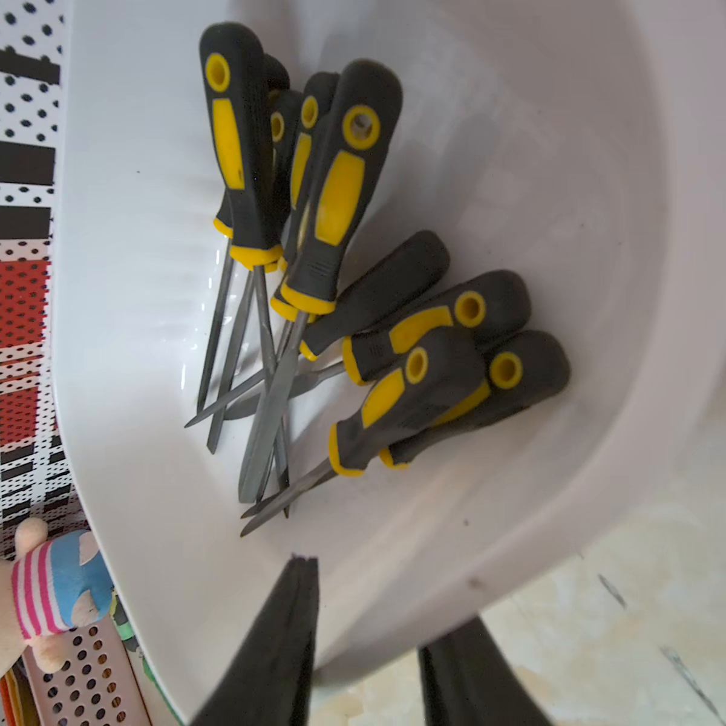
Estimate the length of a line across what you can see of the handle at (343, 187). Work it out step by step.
Real size ≈ 1.5 cm
Edge pixels: (310, 177), (370, 196)
Size in the image = √((370 − 310)² + (196 − 177)²) = 63 px
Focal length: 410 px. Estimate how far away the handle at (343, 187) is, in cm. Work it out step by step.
Depth = focal length × real size ÷ size in the image = 410 × 1.5 ÷ 63 = 9.8 cm
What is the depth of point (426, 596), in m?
0.077
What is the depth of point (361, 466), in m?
0.112
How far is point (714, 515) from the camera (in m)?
0.090
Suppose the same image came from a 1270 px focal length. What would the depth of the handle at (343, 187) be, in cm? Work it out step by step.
Depth = focal length × real size ÷ size in the image = 1270 × 1.5 ÷ 63 = 30.2 cm
